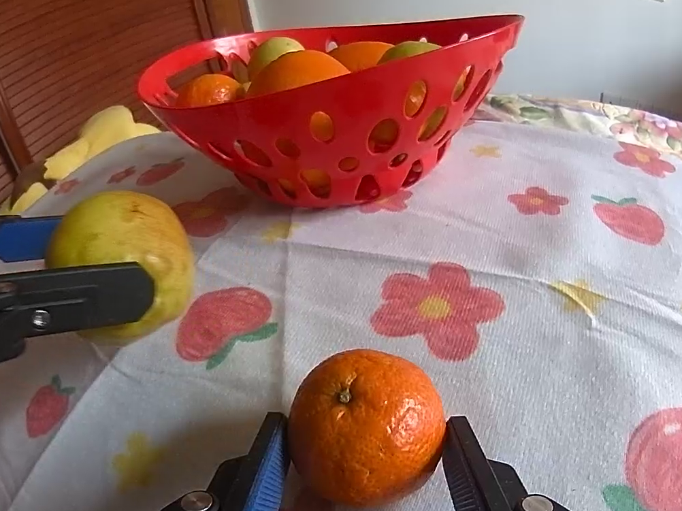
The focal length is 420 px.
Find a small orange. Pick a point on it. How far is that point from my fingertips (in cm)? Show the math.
Where the fingertips would meet: pixel (368, 430), depth: about 12.9 cm
Small orange: pixel (367, 415), depth: about 10.1 cm
Forward = object depth - fingertip depth = 10.1 - 12.9 = -2.8 cm
Right of the fingertips: about -0.1 cm
Down from the fingertips: about -1.2 cm
Distance = sqrt(forward^2 + right^2 + down^2) = sqrt((-2.8)^2 + (-0.1)^2 + (-1.2)^2) = 3.0 cm
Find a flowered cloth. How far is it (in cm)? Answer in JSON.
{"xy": [586, 298], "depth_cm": 17.1}
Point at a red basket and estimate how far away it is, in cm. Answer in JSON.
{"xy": [378, 151], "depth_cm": 19.5}
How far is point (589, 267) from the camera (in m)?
0.185
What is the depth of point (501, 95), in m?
1.058
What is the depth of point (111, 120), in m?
0.605
